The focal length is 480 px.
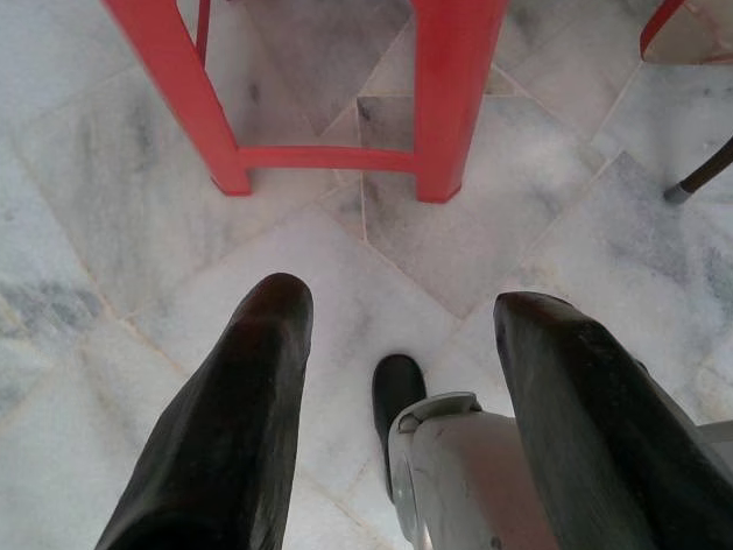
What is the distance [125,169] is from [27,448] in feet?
1.307

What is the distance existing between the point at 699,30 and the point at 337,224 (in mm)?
435

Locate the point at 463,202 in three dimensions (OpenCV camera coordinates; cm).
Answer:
(13.4, -10.0, 65.9)

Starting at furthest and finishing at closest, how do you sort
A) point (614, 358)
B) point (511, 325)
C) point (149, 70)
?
point (149, 70)
point (511, 325)
point (614, 358)

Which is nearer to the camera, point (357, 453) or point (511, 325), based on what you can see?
point (511, 325)

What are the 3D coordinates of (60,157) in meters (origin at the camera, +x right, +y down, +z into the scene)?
(-0.435, -0.166, 0.674)

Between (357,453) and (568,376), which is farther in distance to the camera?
(357,453)

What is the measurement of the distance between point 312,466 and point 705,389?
53.6 centimetres

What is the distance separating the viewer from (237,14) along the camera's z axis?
0.686 m

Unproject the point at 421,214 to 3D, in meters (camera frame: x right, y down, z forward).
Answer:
(0.076, -0.082, 0.657)

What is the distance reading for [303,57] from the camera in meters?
0.679

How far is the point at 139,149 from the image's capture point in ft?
2.202

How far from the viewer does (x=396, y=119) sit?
669mm

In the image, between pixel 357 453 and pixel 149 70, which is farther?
pixel 357 453

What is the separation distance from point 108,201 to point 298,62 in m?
0.332

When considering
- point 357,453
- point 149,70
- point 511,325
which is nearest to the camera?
point 511,325

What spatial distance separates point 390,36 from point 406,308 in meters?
0.389

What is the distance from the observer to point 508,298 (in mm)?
101

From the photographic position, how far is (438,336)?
0.640 m

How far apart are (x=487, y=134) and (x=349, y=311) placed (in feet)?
1.037

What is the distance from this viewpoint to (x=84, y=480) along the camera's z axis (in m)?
0.631

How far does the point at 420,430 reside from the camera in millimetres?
321

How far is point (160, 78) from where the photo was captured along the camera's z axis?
399 millimetres
